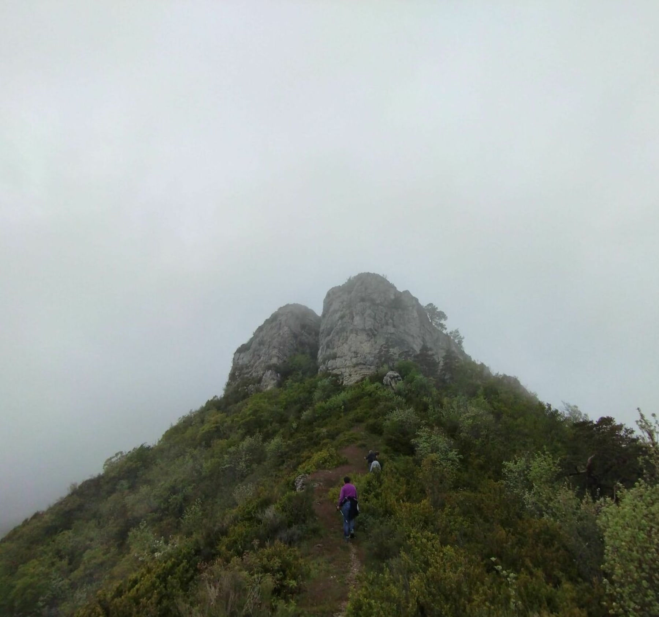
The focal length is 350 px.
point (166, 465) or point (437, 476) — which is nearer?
point (437, 476)

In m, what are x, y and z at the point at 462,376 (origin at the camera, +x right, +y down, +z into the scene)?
(12.01, 6.15, 31.86)

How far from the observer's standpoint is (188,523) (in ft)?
53.2

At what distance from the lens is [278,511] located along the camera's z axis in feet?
38.5

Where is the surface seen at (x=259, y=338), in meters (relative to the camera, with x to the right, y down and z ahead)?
(-9.91, 4.25, 49.78)

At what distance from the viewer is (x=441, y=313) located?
200 feet

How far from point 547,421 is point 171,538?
72.7ft

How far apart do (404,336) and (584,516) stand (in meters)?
34.6

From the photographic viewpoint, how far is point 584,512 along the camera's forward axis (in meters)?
8.97

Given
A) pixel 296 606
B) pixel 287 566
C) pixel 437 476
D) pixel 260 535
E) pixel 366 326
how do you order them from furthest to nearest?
1. pixel 366 326
2. pixel 437 476
3. pixel 260 535
4. pixel 287 566
5. pixel 296 606

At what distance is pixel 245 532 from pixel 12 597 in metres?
12.5

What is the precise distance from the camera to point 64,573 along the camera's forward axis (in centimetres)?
1723

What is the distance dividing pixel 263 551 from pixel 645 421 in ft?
33.1

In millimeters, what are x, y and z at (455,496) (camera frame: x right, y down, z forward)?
(4309, 6410, 12094)

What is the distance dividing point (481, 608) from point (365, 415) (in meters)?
18.1

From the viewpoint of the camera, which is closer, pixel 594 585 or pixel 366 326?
pixel 594 585

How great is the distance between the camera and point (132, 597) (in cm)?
801

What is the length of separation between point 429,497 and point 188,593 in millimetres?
7695

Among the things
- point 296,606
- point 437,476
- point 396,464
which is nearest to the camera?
point 296,606

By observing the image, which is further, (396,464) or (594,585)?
(396,464)

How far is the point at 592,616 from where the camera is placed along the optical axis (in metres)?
6.36

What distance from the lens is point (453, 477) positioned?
13.9 metres

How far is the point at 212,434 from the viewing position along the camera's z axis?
2825 centimetres
